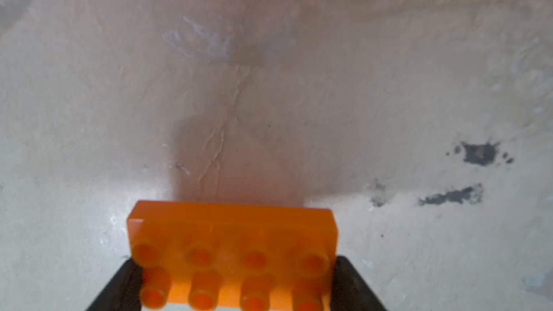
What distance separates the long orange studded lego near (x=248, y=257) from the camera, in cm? 8.9
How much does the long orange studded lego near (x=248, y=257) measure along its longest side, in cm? 6.0
